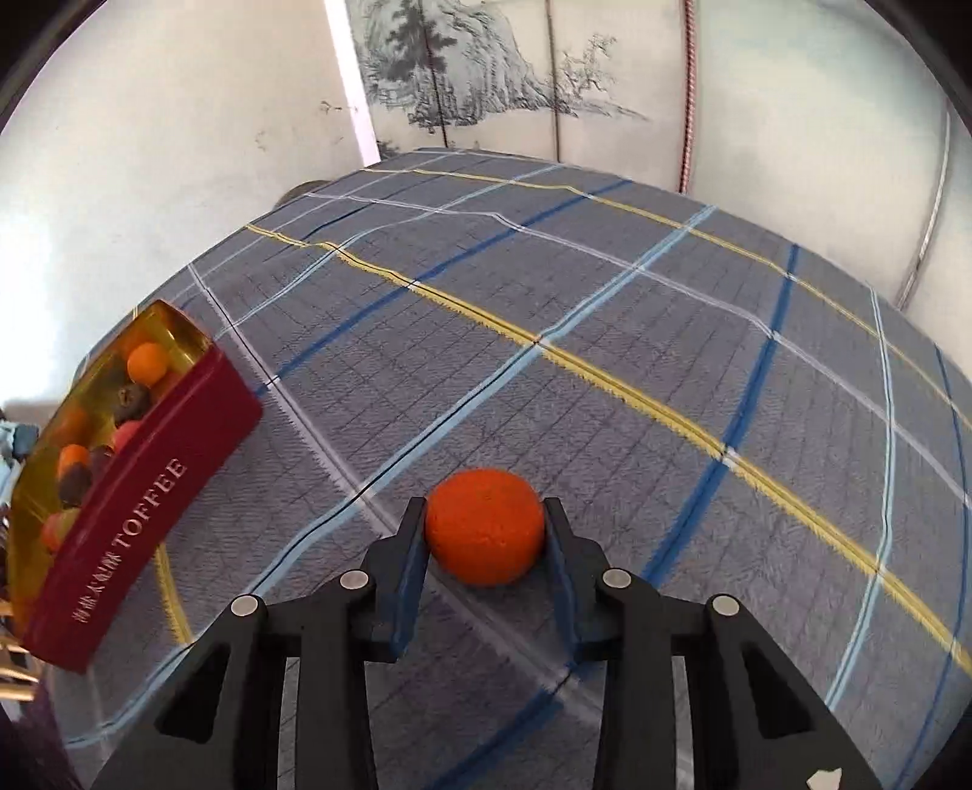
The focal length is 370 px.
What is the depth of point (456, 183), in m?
0.382
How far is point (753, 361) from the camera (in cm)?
16.4
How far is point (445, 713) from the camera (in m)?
0.088
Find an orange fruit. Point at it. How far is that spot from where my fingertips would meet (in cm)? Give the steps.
Where the fingertips would meet: at (486, 516), depth ≈ 12.9 cm
Orange fruit: at (486, 526), depth ≈ 10.0 cm
Forward = object depth − fingertip depth = 10.0 − 12.9 = -2.9 cm
Right of the fingertips ≈ 0.0 cm
Down from the fingertips ≈ -0.5 cm
Distance = √(forward² + right² + down²) = √((-2.9)² + 0.0² + (-0.5)²) = 2.9 cm
